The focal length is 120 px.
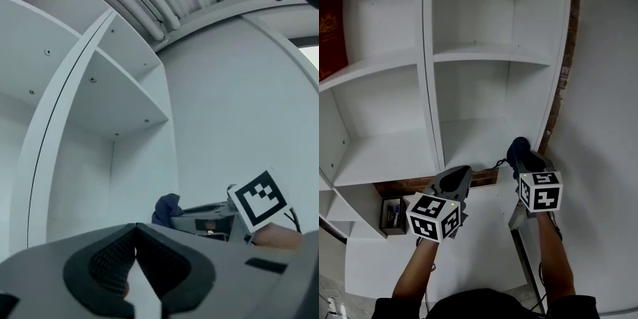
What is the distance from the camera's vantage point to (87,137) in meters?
0.36

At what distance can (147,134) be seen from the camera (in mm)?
387

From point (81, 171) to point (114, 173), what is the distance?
121mm

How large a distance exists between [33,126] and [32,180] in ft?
0.15

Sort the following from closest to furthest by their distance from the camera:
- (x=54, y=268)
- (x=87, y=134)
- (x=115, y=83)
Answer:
(x=54, y=268) < (x=115, y=83) < (x=87, y=134)

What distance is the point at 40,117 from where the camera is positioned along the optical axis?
78 mm

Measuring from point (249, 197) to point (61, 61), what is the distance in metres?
0.36

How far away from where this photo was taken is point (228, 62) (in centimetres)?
70.3

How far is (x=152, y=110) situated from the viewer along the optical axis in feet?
1.04

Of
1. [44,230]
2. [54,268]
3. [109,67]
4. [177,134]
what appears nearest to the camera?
[54,268]

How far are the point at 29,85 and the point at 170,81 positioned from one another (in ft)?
3.09

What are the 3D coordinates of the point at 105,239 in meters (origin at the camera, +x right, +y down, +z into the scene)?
(-0.035, 0.055, 0.069)

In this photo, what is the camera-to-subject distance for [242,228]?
139 mm

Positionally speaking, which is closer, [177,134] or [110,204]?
[110,204]

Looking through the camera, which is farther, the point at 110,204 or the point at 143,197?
the point at 110,204

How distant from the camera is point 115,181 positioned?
1.338ft

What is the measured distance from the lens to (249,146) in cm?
55.4

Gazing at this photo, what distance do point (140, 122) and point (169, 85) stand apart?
71.2 centimetres

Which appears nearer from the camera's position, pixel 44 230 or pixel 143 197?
pixel 44 230

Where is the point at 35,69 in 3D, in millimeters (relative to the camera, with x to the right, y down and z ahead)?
(-229, -182, 137)

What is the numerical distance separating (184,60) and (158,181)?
1.07 m

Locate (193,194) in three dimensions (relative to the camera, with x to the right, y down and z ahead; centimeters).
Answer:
(17.6, 17.6, 61.4)

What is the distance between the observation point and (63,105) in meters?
0.10
